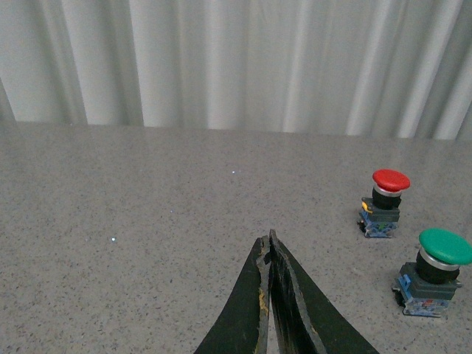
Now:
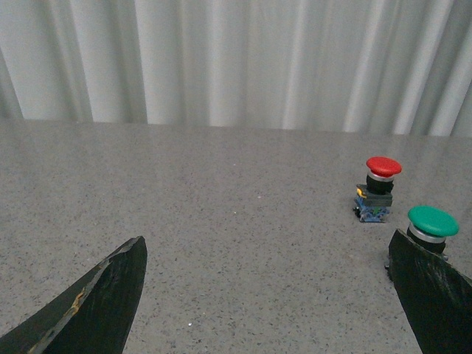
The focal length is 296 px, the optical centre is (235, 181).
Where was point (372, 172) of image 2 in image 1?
[379, 186]
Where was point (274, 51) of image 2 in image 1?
[275, 51]
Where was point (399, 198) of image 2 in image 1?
[405, 210]
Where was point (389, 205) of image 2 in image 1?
[396, 220]
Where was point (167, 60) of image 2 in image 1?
[163, 60]
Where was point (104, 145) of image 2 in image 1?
[98, 150]
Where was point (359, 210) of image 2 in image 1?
[364, 224]
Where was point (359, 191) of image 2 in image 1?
[364, 205]
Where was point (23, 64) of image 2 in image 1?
[14, 64]
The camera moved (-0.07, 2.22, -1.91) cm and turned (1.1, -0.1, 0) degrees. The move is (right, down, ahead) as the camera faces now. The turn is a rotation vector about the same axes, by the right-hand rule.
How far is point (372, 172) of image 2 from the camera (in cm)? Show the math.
Match in image 1: (379, 186)
Lens distortion: small
Without the rotation = (379, 186) rotated by (-1.1, 0.1, 0) degrees = (380, 192)
Shift in y = 192 - 172 = 20 px
Pixels from centre = 192 - 181 = 11 px
Depth = (focal length * move down - pixels from centre * move ahead) / shift = (296 * 2.22 - 11 * (-1.91)) / 20 = (657.12 - (-21.01)) / 20 = 678.13 / 20 = 33.9 cm
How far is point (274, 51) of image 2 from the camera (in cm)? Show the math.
Match in image 1: (275, 51)
Lens distortion: small
Without the rotation = (275, 51) rotated by (-1.1, 0.1, 0) degrees = (275, 58)
Shift in y = 58 - 51 = 7 px, too small to triangulate
Depth ≈ 59.3 cm
